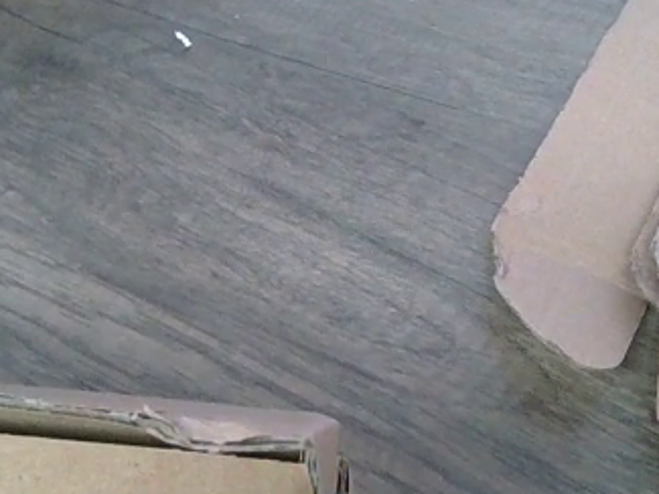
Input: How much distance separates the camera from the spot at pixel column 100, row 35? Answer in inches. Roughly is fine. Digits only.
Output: 15
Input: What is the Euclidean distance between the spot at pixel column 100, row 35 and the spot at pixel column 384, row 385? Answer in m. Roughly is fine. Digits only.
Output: 0.23
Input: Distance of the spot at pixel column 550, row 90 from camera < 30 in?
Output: yep
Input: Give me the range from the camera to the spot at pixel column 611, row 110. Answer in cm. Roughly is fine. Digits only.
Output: 32
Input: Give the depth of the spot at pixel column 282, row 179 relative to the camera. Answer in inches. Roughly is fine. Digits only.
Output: 12
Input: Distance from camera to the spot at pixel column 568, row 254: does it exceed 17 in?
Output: nope
